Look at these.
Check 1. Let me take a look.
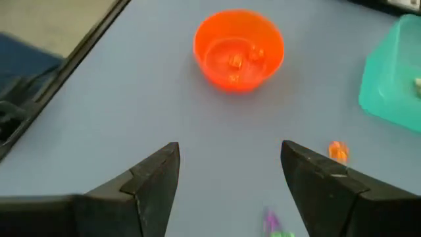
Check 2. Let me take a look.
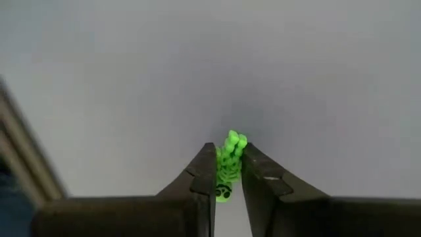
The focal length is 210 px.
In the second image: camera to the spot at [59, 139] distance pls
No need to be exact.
0.12 metres
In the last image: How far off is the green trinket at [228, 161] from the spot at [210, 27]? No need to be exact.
0.06 metres
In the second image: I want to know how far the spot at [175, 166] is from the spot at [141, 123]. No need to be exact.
0.03 metres
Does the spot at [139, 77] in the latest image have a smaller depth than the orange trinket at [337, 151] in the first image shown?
yes
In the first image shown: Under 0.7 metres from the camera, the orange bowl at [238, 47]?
yes
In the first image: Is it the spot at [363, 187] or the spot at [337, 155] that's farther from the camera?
the spot at [337, 155]
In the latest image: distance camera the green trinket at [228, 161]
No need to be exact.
0.10 metres
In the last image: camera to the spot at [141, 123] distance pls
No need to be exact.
0.12 metres
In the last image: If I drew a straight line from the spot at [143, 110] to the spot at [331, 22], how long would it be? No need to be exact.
0.10 metres
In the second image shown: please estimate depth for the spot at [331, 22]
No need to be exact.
0.09 metres
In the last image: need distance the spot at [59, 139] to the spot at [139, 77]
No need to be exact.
0.06 metres
